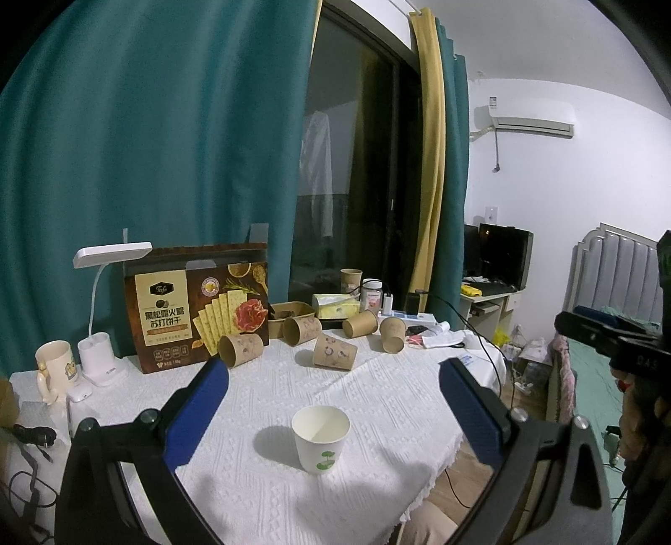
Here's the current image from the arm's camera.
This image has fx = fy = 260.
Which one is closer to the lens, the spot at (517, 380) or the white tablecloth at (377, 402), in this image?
white tablecloth at (377, 402)
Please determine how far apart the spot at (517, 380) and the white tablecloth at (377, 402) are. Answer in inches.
78.6
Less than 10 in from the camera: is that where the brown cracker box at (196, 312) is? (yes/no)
no
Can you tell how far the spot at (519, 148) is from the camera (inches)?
62.8
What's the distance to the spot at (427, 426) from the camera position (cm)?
37.9
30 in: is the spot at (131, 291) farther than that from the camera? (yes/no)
no
